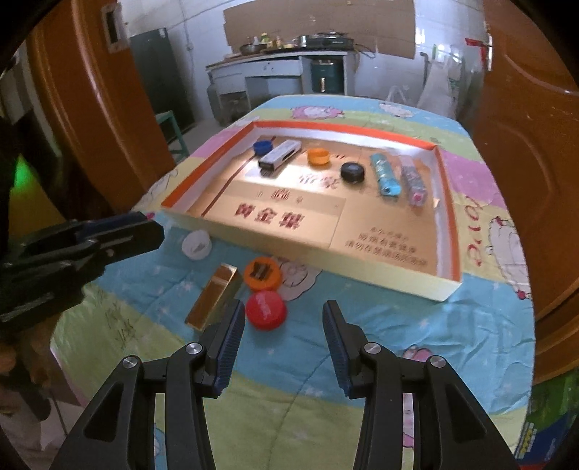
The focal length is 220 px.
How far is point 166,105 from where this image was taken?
6.298 ft

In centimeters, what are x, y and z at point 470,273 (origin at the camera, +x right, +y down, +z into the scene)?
(17.7, 2.4, 15.8)

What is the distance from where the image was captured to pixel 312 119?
0.40 m

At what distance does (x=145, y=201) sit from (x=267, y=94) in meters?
1.98

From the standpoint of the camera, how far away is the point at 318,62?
1226 mm

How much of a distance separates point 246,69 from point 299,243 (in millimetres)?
1863

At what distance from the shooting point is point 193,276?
19.8 cm

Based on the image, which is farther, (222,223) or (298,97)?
(298,97)

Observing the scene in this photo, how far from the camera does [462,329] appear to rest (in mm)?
130

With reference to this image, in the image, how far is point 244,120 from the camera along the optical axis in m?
0.44

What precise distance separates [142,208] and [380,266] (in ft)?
1.04

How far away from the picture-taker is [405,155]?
0.27 meters

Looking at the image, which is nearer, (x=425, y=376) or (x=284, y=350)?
(x=425, y=376)

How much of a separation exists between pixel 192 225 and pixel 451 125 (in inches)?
23.14

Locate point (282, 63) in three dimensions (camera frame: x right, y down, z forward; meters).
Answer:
(-0.020, -1.344, 1.218)

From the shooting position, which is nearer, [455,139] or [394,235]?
[394,235]

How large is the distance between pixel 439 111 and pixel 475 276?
1.32m

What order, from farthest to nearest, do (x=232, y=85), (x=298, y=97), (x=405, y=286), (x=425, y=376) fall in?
(x=232, y=85), (x=298, y=97), (x=405, y=286), (x=425, y=376)

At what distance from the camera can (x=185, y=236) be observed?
23.2 centimetres

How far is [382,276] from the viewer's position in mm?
154

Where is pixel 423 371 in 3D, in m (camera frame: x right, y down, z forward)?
(0.053, 0.047, 0.063)

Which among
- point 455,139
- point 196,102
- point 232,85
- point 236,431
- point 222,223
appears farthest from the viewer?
point 196,102

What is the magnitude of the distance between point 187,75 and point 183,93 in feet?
0.82
